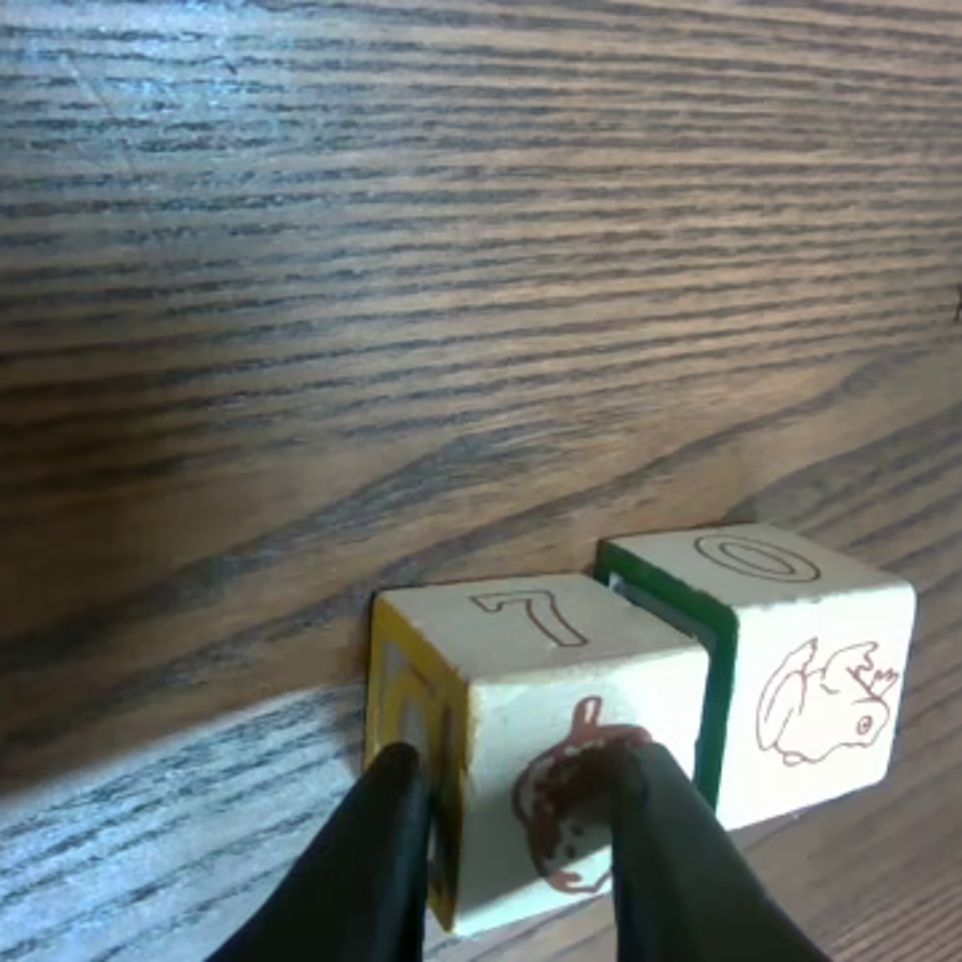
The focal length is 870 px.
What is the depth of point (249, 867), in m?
0.111
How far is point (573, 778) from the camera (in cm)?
9.2
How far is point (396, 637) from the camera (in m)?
0.104
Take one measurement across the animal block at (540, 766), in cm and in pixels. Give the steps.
Real size ≈ 4.0 cm
Edges: (527, 577), (551, 908)
Apparent size = √((551 - 527)² + (908 - 577)²) = 332 px
